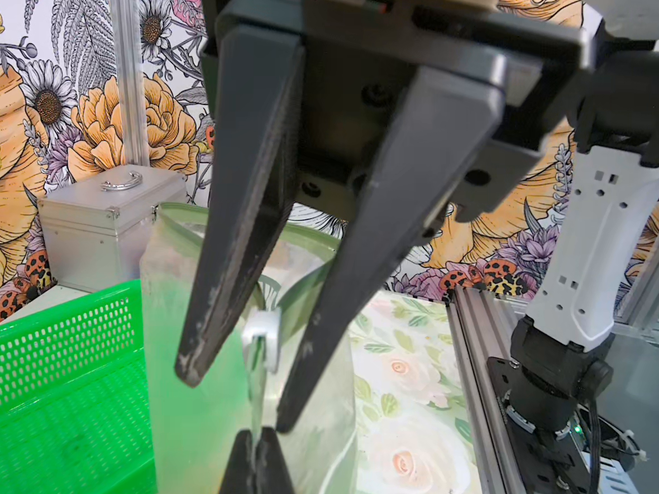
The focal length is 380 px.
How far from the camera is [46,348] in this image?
416mm

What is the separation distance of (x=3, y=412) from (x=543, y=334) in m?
0.635

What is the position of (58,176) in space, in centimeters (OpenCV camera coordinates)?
(-50.0, -12.2, 61.3)

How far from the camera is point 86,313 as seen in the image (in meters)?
0.447

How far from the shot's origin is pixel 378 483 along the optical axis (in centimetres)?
43.5

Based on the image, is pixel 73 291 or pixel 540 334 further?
pixel 73 291

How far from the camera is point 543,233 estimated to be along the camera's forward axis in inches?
30.62

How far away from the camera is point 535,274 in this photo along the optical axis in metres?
0.810

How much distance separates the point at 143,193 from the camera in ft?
2.112

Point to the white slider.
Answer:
(262,336)

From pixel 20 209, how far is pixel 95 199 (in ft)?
0.386

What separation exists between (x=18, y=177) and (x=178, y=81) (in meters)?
0.365

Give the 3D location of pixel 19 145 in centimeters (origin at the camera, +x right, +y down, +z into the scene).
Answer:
(-50.0, -15.3, 52.2)

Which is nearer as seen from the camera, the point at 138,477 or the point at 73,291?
the point at 138,477

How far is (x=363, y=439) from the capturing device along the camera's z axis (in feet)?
1.572

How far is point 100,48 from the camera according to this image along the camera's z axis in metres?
0.668

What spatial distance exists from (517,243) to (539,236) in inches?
1.39

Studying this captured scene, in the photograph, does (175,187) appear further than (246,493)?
Yes
